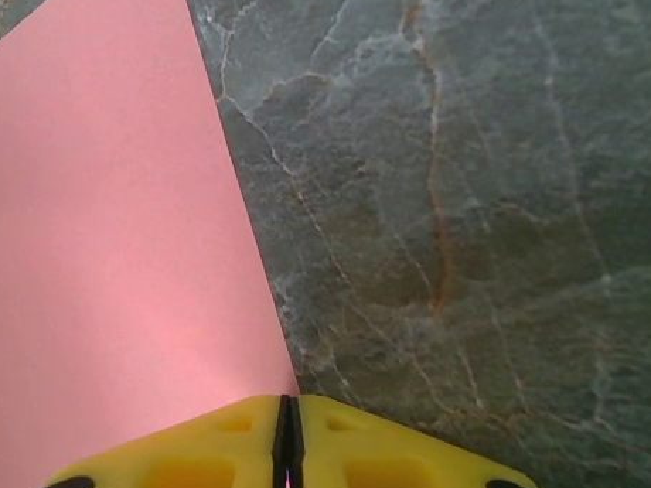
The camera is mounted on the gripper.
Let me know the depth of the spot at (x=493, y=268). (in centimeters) 6.5 centimeters
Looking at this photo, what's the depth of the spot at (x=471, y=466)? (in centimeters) 7.0 centimeters
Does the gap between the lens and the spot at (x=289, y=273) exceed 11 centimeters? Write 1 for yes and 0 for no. 0
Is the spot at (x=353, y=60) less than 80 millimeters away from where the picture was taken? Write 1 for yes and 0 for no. 1
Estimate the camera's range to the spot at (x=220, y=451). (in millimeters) 71 millimeters
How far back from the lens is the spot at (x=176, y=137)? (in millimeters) 91 millimeters
